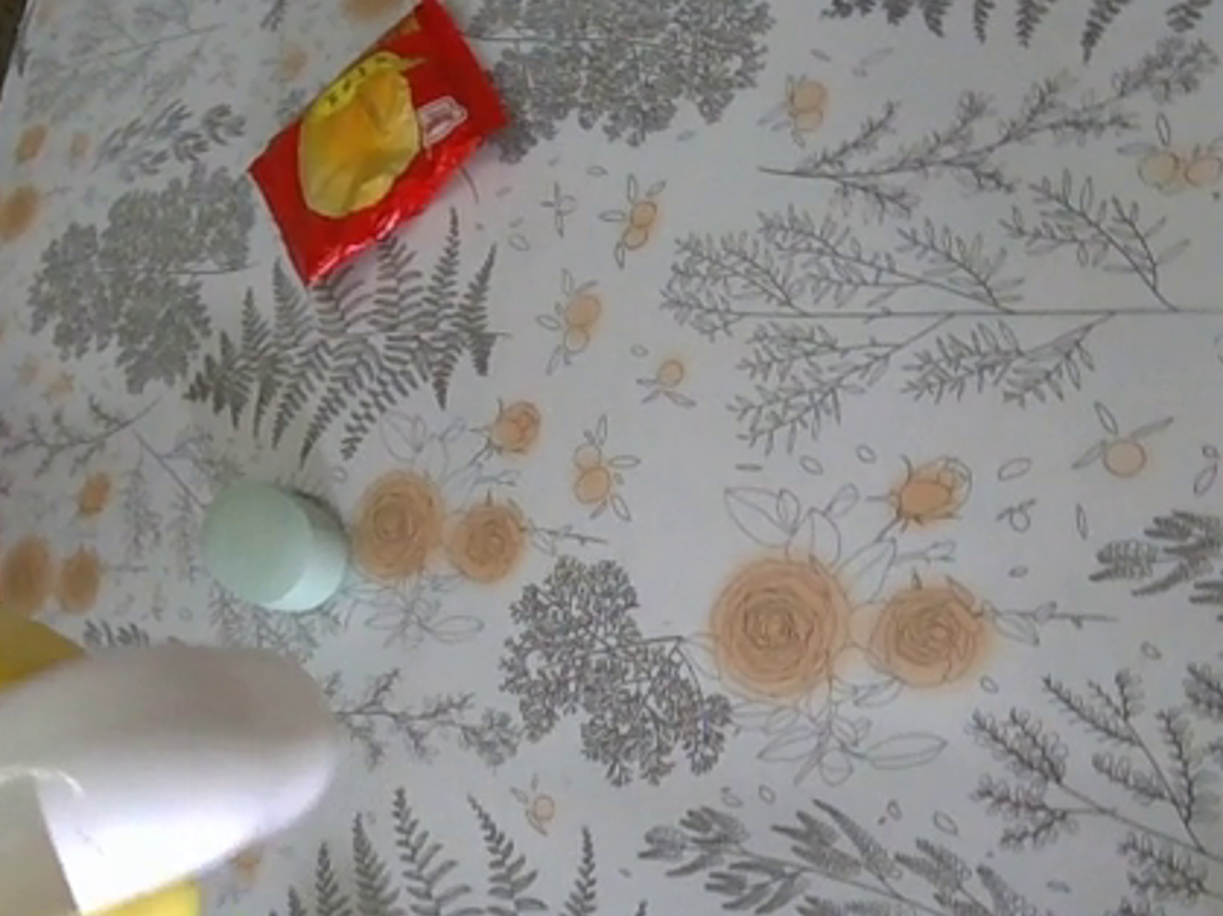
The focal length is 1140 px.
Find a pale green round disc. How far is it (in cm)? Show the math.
Pixel: (278, 546)
Endpoints: (205, 546), (348, 546)
Size in pixels = 348 - 205 = 143 px
Actual size ~ 5.3 cm
Distance from the camera = focal length * actual size / size in pixels = 1140 * 5.3 / 143 = 42.3 cm
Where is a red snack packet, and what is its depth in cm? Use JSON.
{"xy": [375, 132], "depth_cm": 42.7}
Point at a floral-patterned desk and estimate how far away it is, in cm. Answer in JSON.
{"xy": [985, 462], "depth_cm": 30.1}
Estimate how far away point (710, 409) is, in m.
0.348
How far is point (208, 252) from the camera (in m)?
0.496
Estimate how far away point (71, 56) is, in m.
0.592
